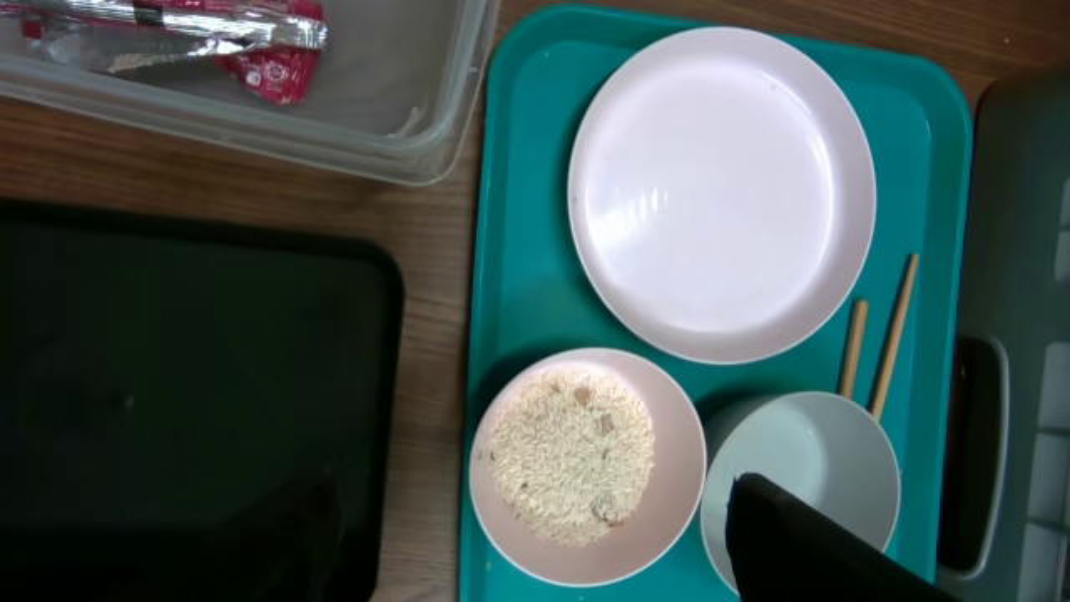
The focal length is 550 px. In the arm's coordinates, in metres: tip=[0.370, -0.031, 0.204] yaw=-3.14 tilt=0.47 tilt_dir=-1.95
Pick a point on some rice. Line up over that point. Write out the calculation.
Rice: pixel (570, 433)
Where the gripper would land: (462, 355)
Gap right in the picture: about 0.058 m
Gap up in the picture: about -0.041 m
Picture right, in the arm's axes = (cos(yaw), sin(yaw)) = (cos(-3.14), sin(-3.14)) = (-1.000, -0.002)
Picture up, in the arm's axes = (-sin(yaw), cos(yaw)) = (0.002, -1.000)
Move = gap right * picture right + gap up * picture up = 0.058 * (-1.000, -0.002) + (-0.041) * (0.002, -1.000) = (-0.058, 0.041) m
Goal = tip + move = (0.370, -0.031) + (-0.058, 0.041) = (0.312, 0.010) m
Length of the move = sqrt((-0.058)^2 + 0.041^2) = 0.071 m
Lined up to begin with (within 0.02 m)? 0.071 >= 0.02, so no
